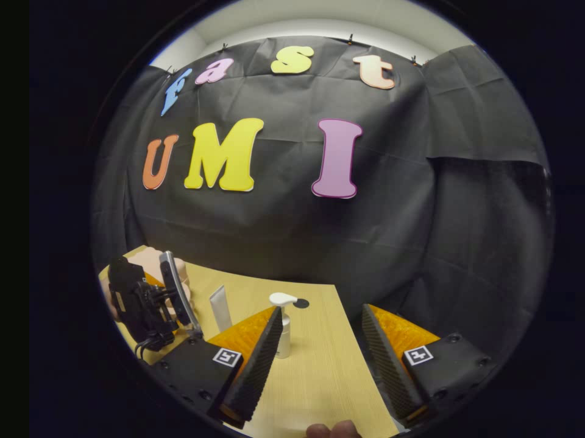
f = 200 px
1. Hey, which is nearer the camera, the spot at pixel (255, 266) or the spot at pixel (240, 337)?
[A] the spot at pixel (240, 337)
[B] the spot at pixel (255, 266)
[A] the spot at pixel (240, 337)
2. Could you estimate how far the spot at pixel (305, 187) is from the camera?
[A] 29.0 in
[B] 47.9 in
[A] 29.0 in
3. How distant is the spot at pixel (342, 106) from the spot at pixel (240, 337)?
[A] 34.6 in
[B] 16.9 in
[A] 34.6 in
4. The spot at pixel (384, 278) — depth?
[A] 30.7 in
[B] 135.5 in
[C] 64.5 in
[A] 30.7 in
5. At what distance from the camera does the spot at pixel (425, 162) appear?
[A] 28.6 in
[B] 56.0 in
[A] 28.6 in
6. Not the pixel distance, the real one: how far is the spot at pixel (425, 162) from the spot at pixel (255, 266)?
[A] 16.5 in
[B] 35.7 in
[B] 35.7 in
7. I want to know how far the spot at pixel (342, 106) is from the camera.
[A] 17.1 in
[B] 68.4 in
[C] 43.1 in
[D] 27.2 in
[D] 27.2 in
8. How far does the spot at pixel (253, 280) lie from the point of view of this shot?
[A] 16.7 in
[B] 56.2 in
[C] 103.2 in
[D] 30.6 in
[D] 30.6 in
